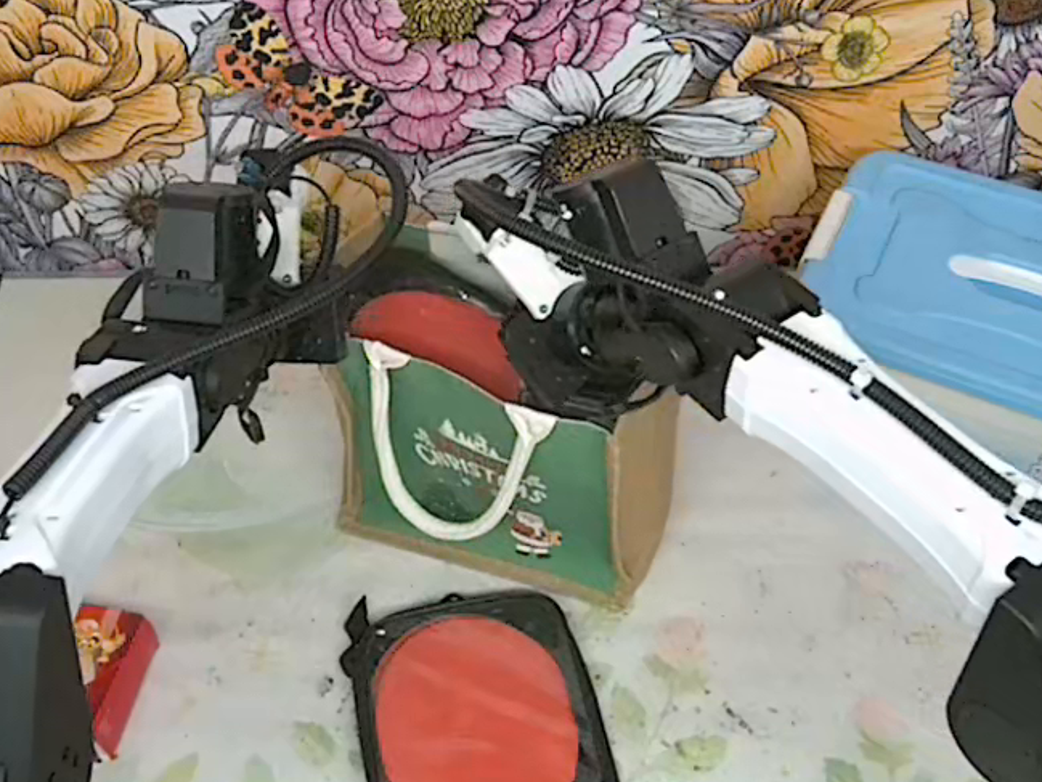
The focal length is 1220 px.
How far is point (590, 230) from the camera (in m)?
0.711
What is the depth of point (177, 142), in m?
1.161
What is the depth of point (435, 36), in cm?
107.9
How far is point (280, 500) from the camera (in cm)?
106.1
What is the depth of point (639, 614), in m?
1.002
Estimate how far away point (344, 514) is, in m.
1.046
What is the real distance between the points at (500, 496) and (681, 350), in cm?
26.1
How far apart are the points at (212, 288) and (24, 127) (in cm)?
54.1
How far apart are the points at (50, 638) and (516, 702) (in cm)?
49.3
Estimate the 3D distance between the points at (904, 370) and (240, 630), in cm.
56.7
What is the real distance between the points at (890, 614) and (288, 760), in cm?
49.5
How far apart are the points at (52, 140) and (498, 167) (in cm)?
42.4
